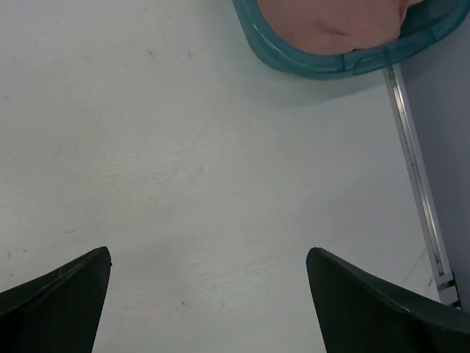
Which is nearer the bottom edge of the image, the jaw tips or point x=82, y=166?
The jaw tips are nearer the bottom of the image than point x=82, y=166.
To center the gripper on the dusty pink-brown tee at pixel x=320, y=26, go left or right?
right
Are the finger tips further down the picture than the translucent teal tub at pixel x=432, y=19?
Yes.
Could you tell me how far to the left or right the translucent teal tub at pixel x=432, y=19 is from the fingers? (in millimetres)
Estimate: 236 mm right.
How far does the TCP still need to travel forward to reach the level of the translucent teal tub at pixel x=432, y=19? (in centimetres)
30.9 cm more.
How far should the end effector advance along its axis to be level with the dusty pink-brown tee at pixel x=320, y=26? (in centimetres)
About 33.1 cm, forward only.
